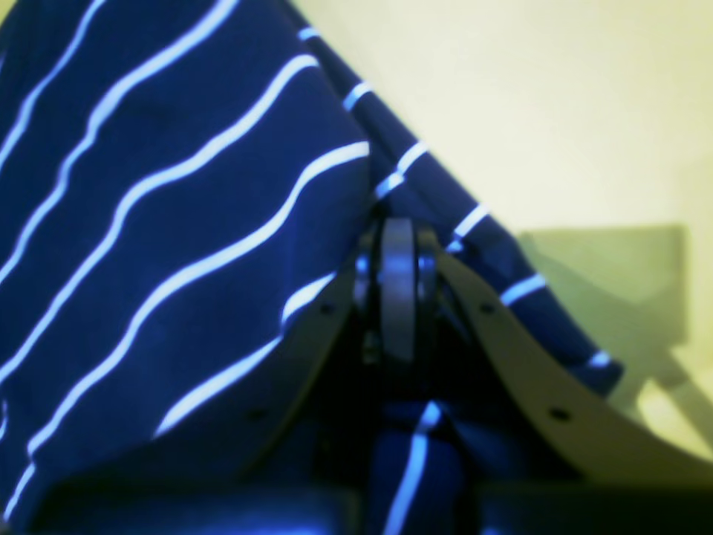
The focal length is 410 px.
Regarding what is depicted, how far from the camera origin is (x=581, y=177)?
0.10 meters

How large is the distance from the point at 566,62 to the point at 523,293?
2.53 inches

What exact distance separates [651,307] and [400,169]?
0.270ft

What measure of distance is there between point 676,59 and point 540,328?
7.7 centimetres

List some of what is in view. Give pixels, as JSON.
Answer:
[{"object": "shirt", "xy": [150, 223]}]

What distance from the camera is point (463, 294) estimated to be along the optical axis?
88mm

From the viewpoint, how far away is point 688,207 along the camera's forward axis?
0.10 m

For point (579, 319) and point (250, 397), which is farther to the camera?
point (579, 319)

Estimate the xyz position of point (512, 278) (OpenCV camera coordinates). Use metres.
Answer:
(0.046, 0.003, 0.114)

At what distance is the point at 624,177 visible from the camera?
0.329 ft

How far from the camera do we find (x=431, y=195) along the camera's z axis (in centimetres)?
12.5

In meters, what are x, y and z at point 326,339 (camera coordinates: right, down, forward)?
(-0.005, 0.013, 0.077)

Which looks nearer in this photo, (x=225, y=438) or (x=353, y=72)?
(x=225, y=438)

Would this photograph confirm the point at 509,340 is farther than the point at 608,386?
No

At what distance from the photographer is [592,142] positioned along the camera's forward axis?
0.338 ft

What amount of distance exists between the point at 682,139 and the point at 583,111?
1.00 inches

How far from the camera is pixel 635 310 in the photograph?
4.03 inches

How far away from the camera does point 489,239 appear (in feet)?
0.38
